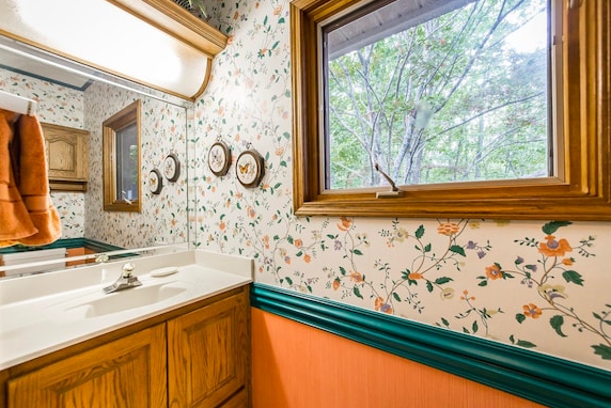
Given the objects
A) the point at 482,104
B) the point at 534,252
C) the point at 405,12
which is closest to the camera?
the point at 534,252

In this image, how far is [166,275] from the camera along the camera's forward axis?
1319mm

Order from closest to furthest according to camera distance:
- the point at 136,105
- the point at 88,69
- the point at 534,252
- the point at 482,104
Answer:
1. the point at 534,252
2. the point at 482,104
3. the point at 88,69
4. the point at 136,105

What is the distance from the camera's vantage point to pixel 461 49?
84cm

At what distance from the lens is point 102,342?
0.77 m

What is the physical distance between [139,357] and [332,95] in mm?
1239

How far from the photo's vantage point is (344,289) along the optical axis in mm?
996

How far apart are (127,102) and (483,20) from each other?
1604 mm

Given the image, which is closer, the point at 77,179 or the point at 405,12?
the point at 405,12

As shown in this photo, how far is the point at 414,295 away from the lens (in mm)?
842

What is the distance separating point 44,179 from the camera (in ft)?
2.57

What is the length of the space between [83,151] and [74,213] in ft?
0.98

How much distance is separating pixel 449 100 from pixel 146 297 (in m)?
1.51

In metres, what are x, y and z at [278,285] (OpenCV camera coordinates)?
(-0.13, 0.39, 1.18)

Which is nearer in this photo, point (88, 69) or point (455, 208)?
point (455, 208)

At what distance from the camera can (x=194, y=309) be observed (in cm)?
102

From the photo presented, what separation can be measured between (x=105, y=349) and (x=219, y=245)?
2.30 feet

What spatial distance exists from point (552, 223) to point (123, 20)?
1.70 m

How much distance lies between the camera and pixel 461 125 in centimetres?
84

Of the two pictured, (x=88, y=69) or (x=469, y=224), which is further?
(x=88, y=69)

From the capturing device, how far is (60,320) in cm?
83

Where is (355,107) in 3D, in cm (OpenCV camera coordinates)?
(21, -40, 106)

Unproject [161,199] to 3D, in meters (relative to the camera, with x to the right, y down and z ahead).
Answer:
(-0.84, -0.03, 1.48)
